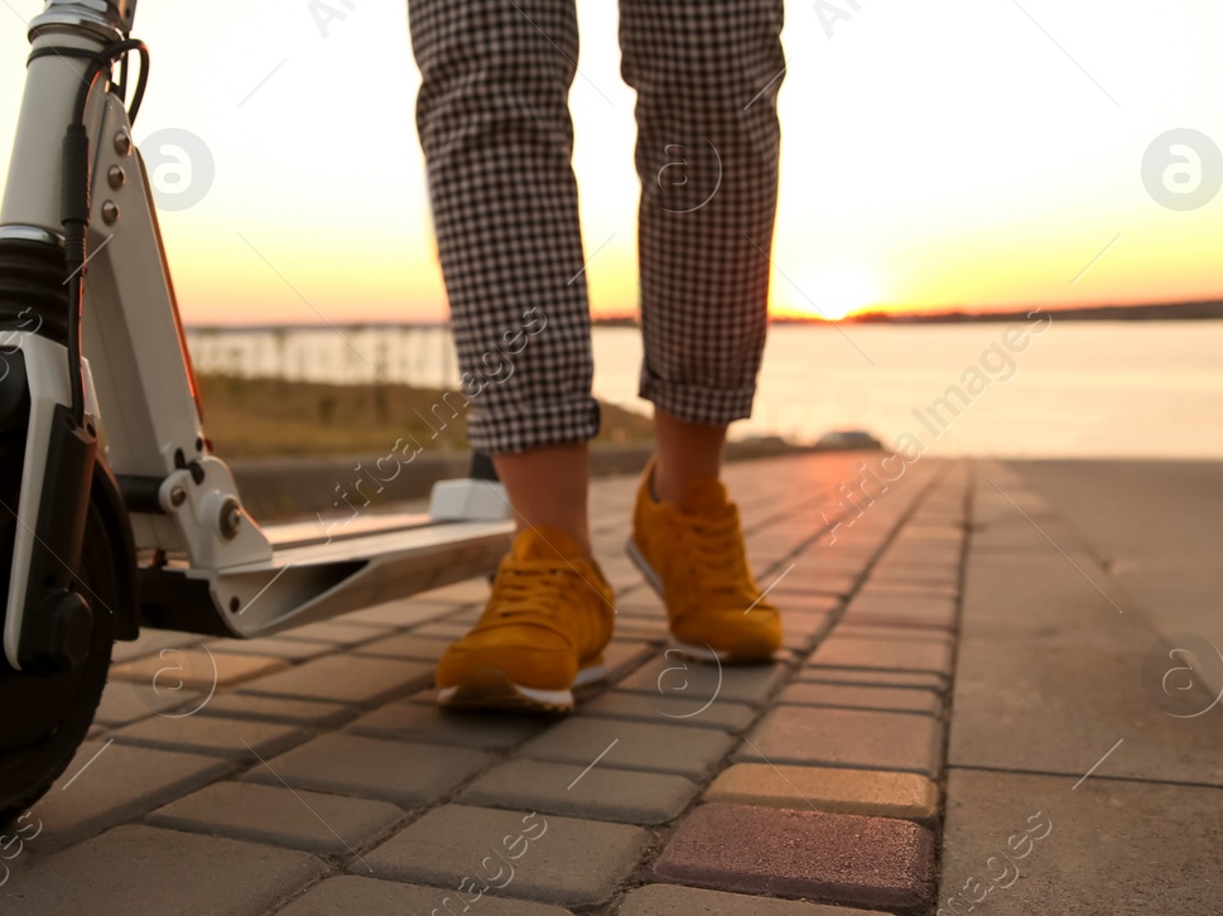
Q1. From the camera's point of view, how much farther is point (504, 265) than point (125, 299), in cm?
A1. Around 13.8 centimeters

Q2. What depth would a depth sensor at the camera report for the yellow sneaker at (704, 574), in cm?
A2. Around 114.1 centimeters

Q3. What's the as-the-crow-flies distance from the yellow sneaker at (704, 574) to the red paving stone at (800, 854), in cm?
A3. Around 43.7 centimeters

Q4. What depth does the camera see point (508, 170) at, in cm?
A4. Around 95.8 centimeters

